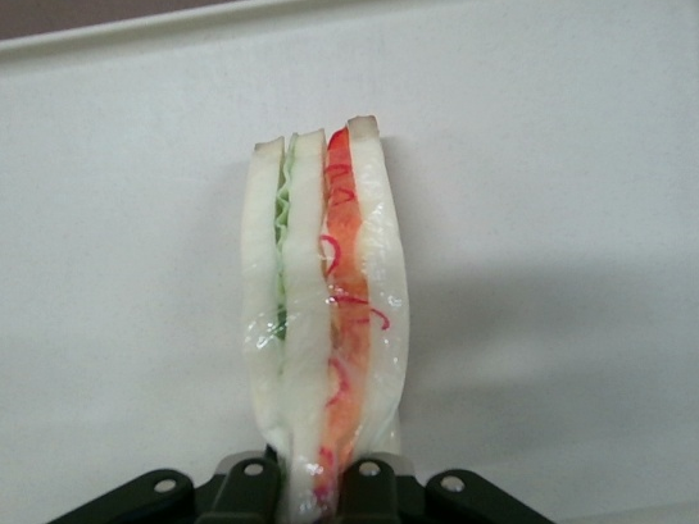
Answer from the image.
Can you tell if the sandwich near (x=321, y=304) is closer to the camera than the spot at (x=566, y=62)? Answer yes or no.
yes
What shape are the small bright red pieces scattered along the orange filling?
Thin, curved strands
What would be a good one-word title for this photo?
Sandwich
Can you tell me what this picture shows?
A black gripper is at the lower end of a clear-wrapped sandwich with white bread and green and orange-red fillings, against a plain whitish surface.
